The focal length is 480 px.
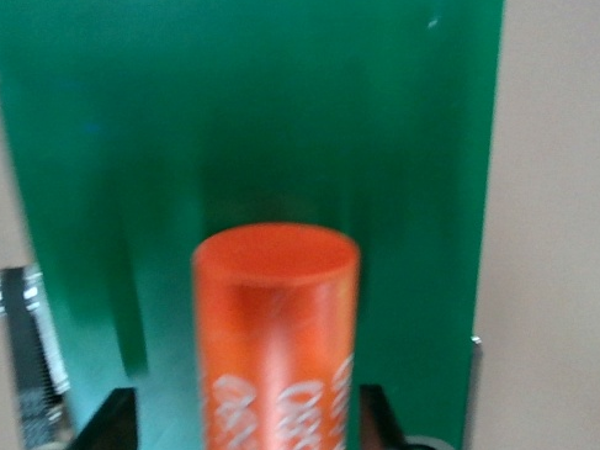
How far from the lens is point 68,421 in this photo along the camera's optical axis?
0.174 m

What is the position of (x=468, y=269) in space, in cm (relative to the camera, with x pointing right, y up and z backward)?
(6.0, -1.6, -17.2)

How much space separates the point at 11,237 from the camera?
0.202m

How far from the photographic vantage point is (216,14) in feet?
0.428

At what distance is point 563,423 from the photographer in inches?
12.58

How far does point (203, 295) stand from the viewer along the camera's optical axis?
0.131 meters

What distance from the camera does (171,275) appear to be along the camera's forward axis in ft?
0.497

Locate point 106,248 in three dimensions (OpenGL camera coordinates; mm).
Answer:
(-60, -7, -144)

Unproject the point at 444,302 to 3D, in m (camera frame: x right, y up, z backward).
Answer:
(0.052, -0.028, -0.175)

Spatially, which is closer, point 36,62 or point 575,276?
point 36,62

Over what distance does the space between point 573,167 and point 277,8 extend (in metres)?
0.197

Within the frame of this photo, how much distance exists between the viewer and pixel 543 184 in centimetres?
25.6

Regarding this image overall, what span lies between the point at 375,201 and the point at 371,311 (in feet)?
0.132

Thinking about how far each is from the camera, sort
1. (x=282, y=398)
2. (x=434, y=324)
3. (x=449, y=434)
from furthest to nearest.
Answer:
(x=449, y=434)
(x=434, y=324)
(x=282, y=398)

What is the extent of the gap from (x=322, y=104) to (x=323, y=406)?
3.40 inches

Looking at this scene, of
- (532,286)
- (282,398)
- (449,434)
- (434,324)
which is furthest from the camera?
(532,286)

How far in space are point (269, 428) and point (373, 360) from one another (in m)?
0.064

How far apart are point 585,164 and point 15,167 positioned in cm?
26.5

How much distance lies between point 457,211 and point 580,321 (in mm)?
185

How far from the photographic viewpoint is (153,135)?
0.449ft

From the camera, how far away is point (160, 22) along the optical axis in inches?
5.04

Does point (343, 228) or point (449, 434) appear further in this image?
point (449, 434)
